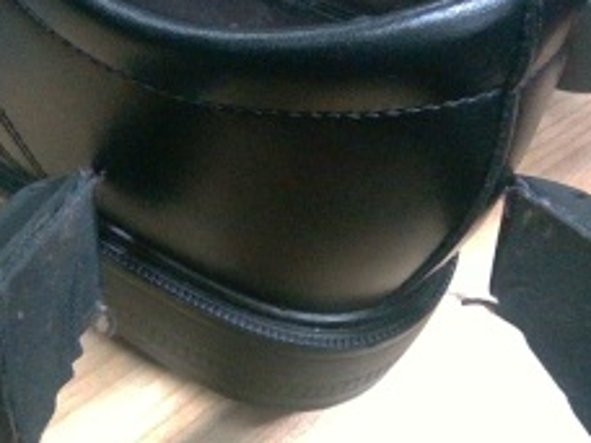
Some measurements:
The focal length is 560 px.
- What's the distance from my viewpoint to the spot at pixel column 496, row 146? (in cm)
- 8.3 cm
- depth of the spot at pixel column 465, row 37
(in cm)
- 7.0 cm
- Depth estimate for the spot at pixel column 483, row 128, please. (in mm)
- 79 mm
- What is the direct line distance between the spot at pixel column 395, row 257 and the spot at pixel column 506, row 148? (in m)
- 0.030 m
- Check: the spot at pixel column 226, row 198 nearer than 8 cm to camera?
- nope
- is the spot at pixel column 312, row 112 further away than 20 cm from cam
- nope
